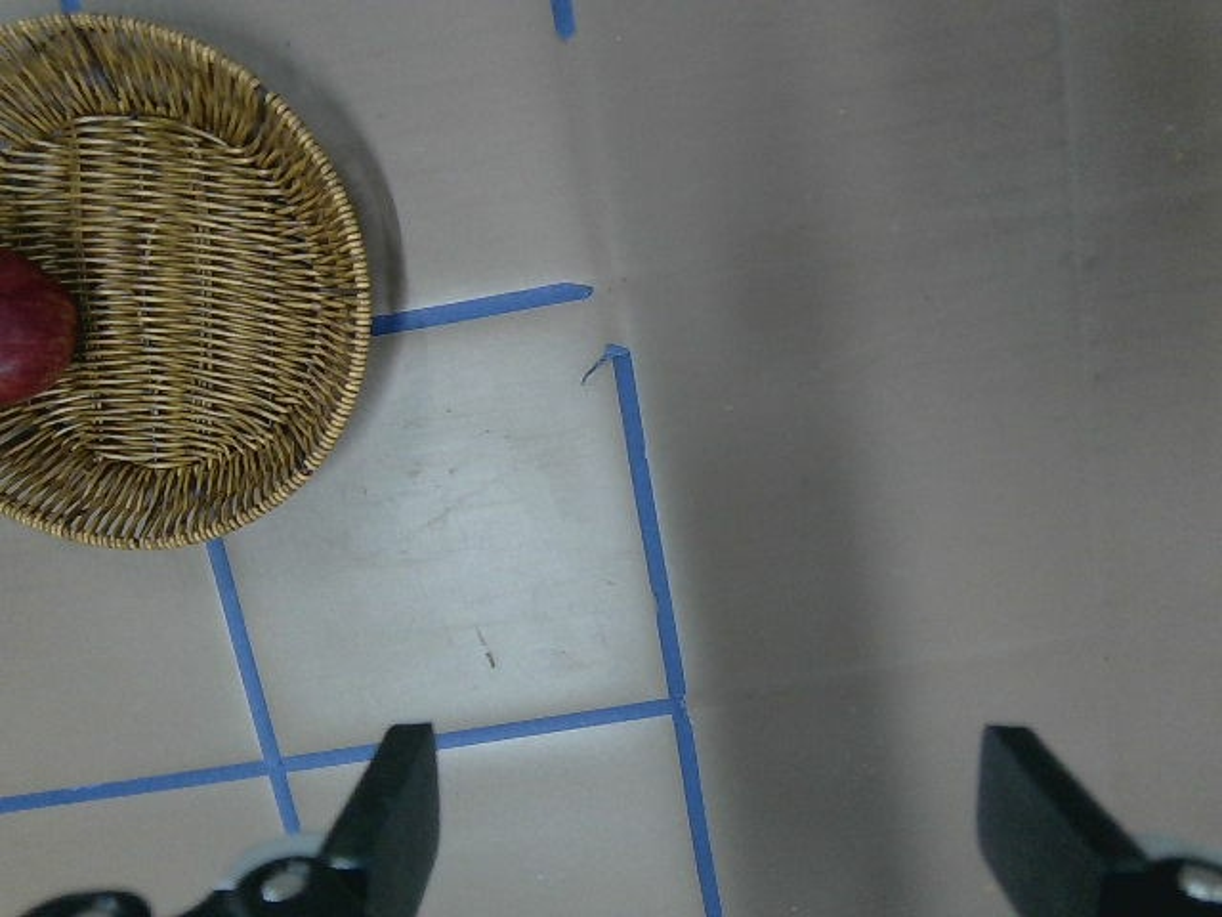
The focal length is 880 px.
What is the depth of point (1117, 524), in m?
0.476
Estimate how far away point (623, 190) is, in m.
0.445
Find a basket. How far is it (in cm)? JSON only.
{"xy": [167, 190], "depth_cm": 43.7}
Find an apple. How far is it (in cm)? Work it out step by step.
Location: (41, 323)
Edges: (39, 268), (39, 392)
Size in pixels = 392 - 268 = 124 px
True size ≈ 5.9 cm
Depth = focal length · true size / size in pixels = 880 · 5.9 / 124 = 41.9 cm
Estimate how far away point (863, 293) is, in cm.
45.4
